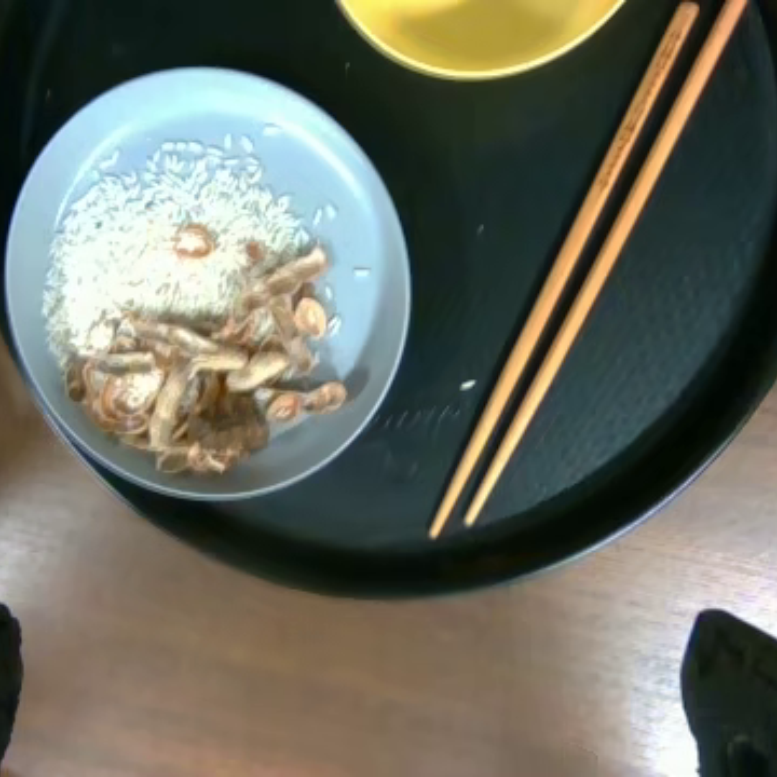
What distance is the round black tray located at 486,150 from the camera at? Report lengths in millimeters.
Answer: 296 mm
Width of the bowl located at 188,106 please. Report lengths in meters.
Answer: 0.187 m
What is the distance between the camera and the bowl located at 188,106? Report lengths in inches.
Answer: 12.0 in
